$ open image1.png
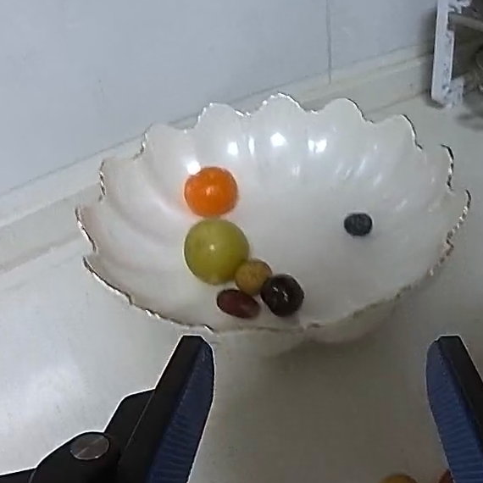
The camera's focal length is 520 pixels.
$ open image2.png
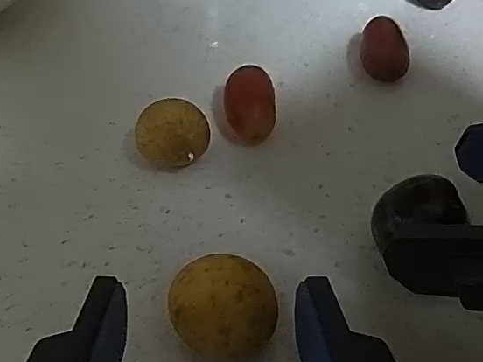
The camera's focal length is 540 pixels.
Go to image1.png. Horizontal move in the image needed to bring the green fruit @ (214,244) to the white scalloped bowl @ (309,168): right.
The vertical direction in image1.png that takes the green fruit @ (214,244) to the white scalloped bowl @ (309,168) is up.
